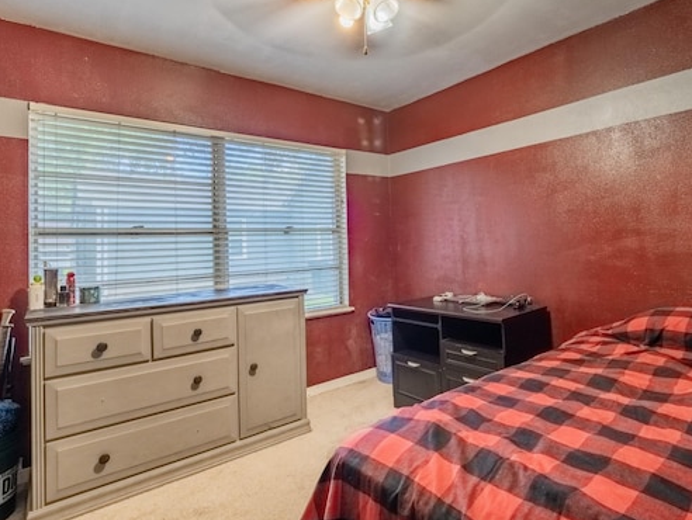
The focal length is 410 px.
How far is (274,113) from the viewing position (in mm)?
3331

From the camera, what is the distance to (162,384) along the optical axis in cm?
233

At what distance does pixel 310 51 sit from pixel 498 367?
237 cm

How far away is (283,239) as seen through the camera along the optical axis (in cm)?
344

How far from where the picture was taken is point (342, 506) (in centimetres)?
121

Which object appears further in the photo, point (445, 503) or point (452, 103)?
point (452, 103)

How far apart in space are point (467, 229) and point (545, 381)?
185 cm

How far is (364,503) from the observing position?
114 centimetres

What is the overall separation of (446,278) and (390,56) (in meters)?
1.81

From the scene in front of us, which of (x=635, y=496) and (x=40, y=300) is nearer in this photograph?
(x=635, y=496)

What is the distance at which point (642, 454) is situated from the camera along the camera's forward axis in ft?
3.43

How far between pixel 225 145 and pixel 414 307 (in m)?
1.84

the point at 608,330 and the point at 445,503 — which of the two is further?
the point at 608,330

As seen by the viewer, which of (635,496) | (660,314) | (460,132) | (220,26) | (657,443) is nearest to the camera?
(635,496)

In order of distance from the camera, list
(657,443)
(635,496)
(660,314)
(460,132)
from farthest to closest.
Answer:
1. (460,132)
2. (660,314)
3. (657,443)
4. (635,496)

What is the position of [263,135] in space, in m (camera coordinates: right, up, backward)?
(-0.64, 0.99, -3.28)

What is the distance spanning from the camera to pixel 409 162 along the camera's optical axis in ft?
12.4

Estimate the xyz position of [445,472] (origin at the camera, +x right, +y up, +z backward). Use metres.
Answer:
(0.26, -0.54, -1.06)

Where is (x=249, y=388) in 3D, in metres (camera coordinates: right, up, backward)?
(-0.58, -0.78, -2.62)

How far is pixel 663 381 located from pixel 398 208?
2685 mm

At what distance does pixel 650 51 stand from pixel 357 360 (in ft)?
10.1

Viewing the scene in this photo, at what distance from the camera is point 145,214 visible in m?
2.81

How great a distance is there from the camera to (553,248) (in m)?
2.71
